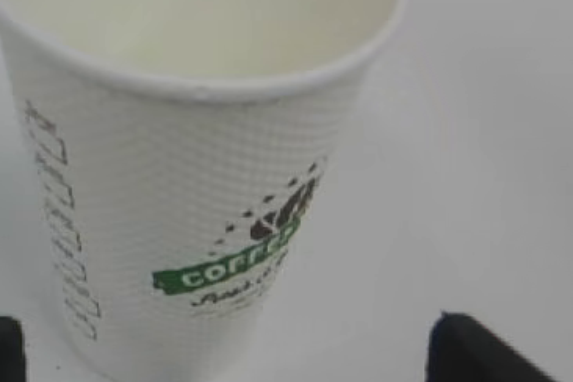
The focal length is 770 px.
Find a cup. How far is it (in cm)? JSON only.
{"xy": [198, 11], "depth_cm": 20.7}
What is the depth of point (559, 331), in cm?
24.4
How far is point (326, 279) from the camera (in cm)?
24.9
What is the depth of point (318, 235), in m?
0.26
